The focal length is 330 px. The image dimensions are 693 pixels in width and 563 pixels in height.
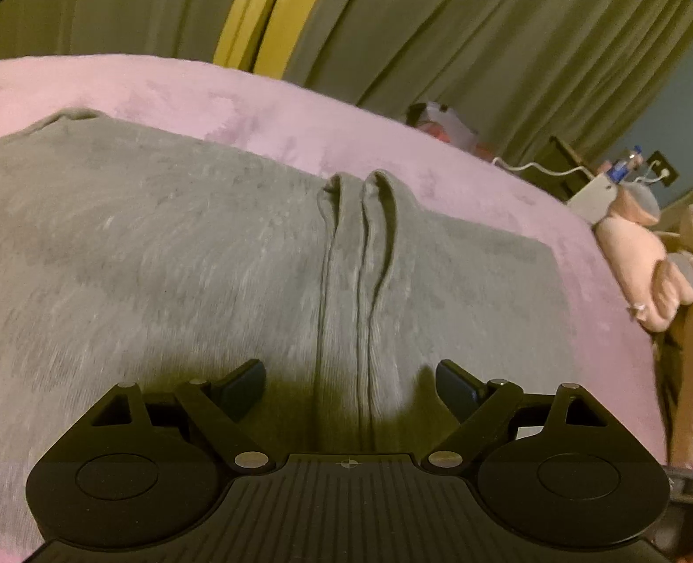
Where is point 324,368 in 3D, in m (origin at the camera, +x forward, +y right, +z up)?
(0.138, -0.009, -0.037)

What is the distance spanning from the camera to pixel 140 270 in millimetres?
119

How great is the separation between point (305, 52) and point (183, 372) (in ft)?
3.72

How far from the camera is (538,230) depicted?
0.40 m

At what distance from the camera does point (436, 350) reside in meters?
0.16

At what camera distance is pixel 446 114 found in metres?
1.14

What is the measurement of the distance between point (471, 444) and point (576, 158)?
145.6cm

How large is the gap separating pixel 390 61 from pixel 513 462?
1262 millimetres

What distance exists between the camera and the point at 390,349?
15.5 cm

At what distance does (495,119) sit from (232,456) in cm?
147.0

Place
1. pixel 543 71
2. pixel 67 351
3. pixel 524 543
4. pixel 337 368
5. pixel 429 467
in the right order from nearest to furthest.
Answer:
pixel 524 543 < pixel 429 467 < pixel 67 351 < pixel 337 368 < pixel 543 71

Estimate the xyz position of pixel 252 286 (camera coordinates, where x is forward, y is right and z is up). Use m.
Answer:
(0.141, -0.042, -0.002)

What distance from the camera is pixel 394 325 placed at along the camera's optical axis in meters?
0.16

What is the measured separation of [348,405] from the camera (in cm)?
13.3

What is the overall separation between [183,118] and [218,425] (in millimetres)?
229

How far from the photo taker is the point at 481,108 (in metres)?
1.14

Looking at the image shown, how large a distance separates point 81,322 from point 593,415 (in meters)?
0.18

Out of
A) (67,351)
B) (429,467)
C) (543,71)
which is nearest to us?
(429,467)

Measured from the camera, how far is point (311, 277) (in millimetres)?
160

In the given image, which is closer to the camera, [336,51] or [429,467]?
[429,467]

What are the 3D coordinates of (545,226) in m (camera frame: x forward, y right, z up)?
(0.420, 0.294, 0.083)

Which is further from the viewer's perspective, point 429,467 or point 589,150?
point 589,150

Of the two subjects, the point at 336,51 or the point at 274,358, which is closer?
the point at 274,358
